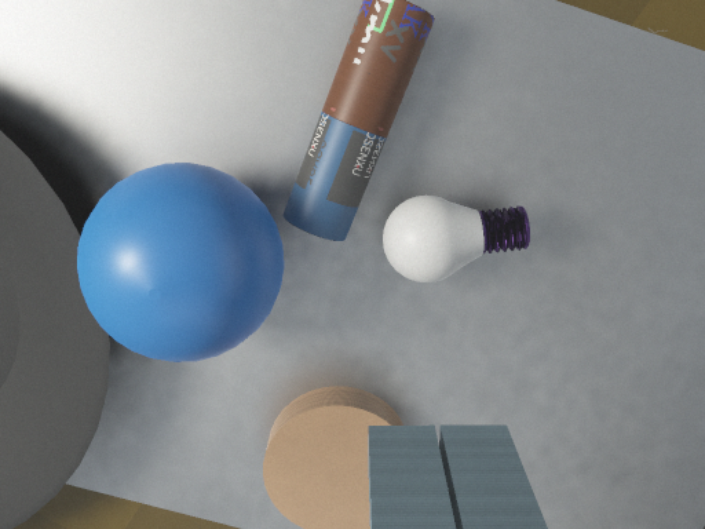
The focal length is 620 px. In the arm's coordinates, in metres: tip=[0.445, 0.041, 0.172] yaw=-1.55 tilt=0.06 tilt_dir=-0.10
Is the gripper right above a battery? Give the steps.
Battery: at (357, 116)
Where the gripper would land: (394, 267)
Gap right in the picture ≈ -0.012 m
Gap up in the picture ≈ 0.050 m
Picture right, in the arm's axes = (cos(yaw), sin(yaw)) = (cos(-1.55), sin(-1.55)) = (0.021, -1.000)
Picture up, in the arm's axes = (-sin(yaw), cos(yaw)) = (1.000, 0.021)
Move = gap right * picture right + gap up * picture up = -0.012 * (0.021, -1.000) + 0.050 * (1.000, 0.021) = (0.050, 0.013) m
New position = tip + move = (0.445, 0.041) + (0.050, 0.013) = (0.495, 0.054) m
Distance to move = sqrt(0.050^2 + 0.013^2) = 0.052 m
Lined up (within 0.02 m)? 0.052 >= 0.02, so no
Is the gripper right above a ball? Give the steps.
Ball: at (181, 262)
Where the gripper would land: (394, 267)
Gap right in the picture ≈ -0.056 m
Gap up in the picture ≈ 0.018 m
Picture right, in the arm's axes = (cos(yaw), sin(yaw)) = (cos(-1.55), sin(-1.55)) = (0.021, -1.000)
Picture up, in the arm's axes = (-sin(yaw), cos(yaw)) = (1.000, 0.021)
Move = gap right * picture right + gap up * picture up = -0.056 * (0.021, -1.000) + 0.018 * (1.000, 0.021) = (0.017, 0.056) m
New position = tip + move = (0.445, 0.041) + (0.017, 0.056) = (0.462, 0.097) m
Distance to move = sqrt(0.017^2 + 0.056^2) = 0.059 m
Lined up (within 0.02 m)? 0.059 >= 0.02, so no
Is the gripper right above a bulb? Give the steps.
Bulb: at (448, 236)
Where the gripper would land: (394, 267)
Gap right in the picture ≈ 0.014 m
Gap up in the picture ≈ 0.017 m
Picture right, in the arm's axes = (cos(yaw), sin(yaw)) = (cos(-1.55), sin(-1.55)) = (0.021, -1.000)
Picture up, in the arm's axes = (-sin(yaw), cos(yaw)) = (1.000, 0.021)
Move = gap right * picture right + gap up * picture up = 0.014 * (0.021, -1.000) + 0.017 * (1.000, 0.021) = (0.017, -0.014) m
New position = tip + move = (0.445, 0.041) + (0.017, -0.014) = (0.462, 0.027) m
Distance to move = sqrt(0.017^2 + (-0.014)^2) = 0.022 m
Lined up (within 0.02 m)? 0.022 >= 0.02, so no
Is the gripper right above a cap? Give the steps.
Cap: at (324, 458)
Where the gripper would land: (394, 267)
Gap right in the picture ≈ -0.024 m
Gap up in the picture ≈ -0.064 m
Picture right, in the arm's axes = (cos(yaw), sin(yaw)) = (cos(-1.55), sin(-1.55)) = (0.021, -1.000)
Picture up, in the arm's axes = (-sin(yaw), cos(yaw)) = (1.000, 0.021)
Move = gap right * picture right + gap up * picture up = -0.024 * (0.021, -1.000) + (-0.064) * (1.000, 0.021) = (-0.065, 0.023) m
New position = tip + move = (0.445, 0.041) + (-0.065, 0.023) = (0.380, 0.064) m
Distance to move = sqrt((-0.065)^2 + 0.023^2) = 0.069 m
Lined up (within 0.02 m)? 0.069 >= 0.02, so no
